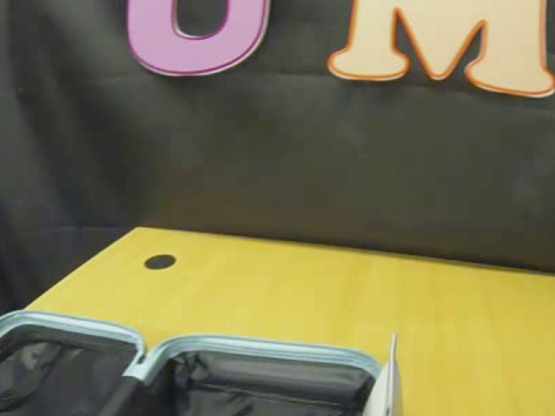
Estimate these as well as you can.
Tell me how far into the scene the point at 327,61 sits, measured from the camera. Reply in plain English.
Close to 63.9 cm.
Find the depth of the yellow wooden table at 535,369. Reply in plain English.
Estimated at 41.8 cm.
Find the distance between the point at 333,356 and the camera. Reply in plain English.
That's 37.1 cm.
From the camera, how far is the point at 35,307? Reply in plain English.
Roughly 60.6 cm from the viewpoint.
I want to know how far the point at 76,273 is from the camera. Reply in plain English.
Its depth is about 71.6 cm.
